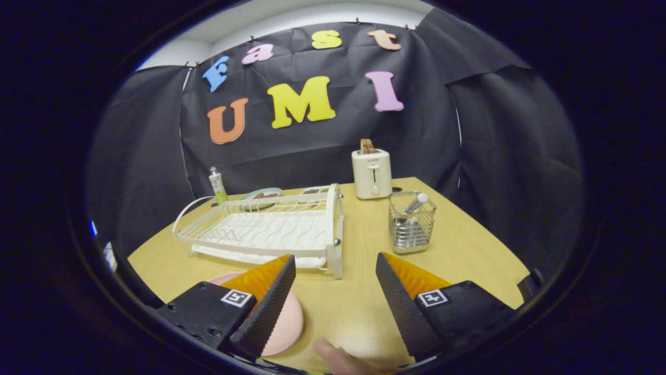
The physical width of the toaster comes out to 121 millimetres.
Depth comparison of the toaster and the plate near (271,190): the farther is the plate.
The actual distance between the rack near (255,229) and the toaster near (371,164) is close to 409 millimetres.
